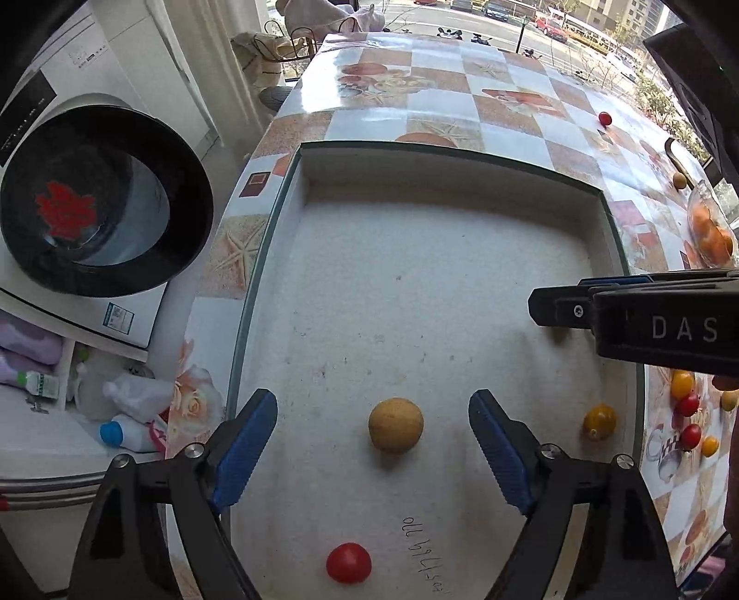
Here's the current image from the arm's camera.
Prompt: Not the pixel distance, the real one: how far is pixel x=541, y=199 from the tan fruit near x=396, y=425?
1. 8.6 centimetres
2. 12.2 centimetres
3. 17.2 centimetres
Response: 3

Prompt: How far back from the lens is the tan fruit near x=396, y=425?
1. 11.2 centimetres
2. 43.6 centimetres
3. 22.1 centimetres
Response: 1

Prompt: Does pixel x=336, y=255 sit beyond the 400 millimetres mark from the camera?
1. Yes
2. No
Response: 2

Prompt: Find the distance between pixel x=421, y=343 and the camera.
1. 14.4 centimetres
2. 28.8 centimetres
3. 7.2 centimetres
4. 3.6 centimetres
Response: 1

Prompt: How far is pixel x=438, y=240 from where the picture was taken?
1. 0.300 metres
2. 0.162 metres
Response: 2

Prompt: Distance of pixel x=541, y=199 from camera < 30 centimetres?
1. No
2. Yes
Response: 2

